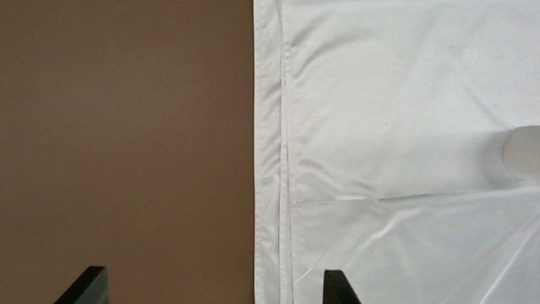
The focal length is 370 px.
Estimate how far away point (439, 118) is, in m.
0.59
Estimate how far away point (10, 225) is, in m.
0.63
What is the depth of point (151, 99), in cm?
60.5
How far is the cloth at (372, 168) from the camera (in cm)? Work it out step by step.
Actual span ≈ 40.6 cm
Edge pixels: (255, 168), (504, 168)
Span in the image = 504 - 255 = 249 px
Distance from the camera = focal length · actual span / span in the image = 370 · 40.6 / 249 = 60.3 cm
